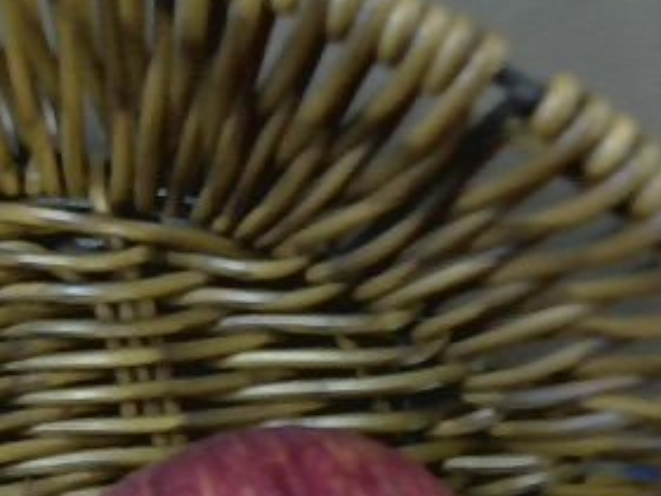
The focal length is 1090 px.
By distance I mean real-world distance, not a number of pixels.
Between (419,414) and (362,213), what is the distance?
34 millimetres

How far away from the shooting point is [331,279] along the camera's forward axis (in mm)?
151

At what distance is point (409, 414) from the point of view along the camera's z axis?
0.157 m

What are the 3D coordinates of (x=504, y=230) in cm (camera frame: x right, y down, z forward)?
(2.1, -0.2, 13.6)

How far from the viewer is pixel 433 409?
0.158 m

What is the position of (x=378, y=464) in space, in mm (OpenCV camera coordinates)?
(5, 24, 120)

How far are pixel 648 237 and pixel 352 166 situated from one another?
3.5 centimetres

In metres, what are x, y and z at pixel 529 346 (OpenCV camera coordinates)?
(0.026, 0.013, 0.150)

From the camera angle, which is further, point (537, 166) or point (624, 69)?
point (624, 69)

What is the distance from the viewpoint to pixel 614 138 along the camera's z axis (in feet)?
0.391

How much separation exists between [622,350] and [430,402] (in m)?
0.028

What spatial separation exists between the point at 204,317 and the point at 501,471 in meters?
0.048

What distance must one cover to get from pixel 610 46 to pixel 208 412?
0.075 m

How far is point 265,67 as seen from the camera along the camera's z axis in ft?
0.418

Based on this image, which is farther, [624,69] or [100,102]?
[624,69]

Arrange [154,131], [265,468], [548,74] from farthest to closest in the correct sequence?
[548,74] > [154,131] > [265,468]

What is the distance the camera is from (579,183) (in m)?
0.125

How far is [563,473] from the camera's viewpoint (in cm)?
16.0

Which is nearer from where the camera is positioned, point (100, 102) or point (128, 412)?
point (100, 102)

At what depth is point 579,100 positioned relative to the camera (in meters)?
0.119

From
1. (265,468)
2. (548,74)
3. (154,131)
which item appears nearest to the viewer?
(265,468)

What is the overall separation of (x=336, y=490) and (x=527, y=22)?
0.245 ft

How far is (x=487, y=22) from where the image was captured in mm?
155
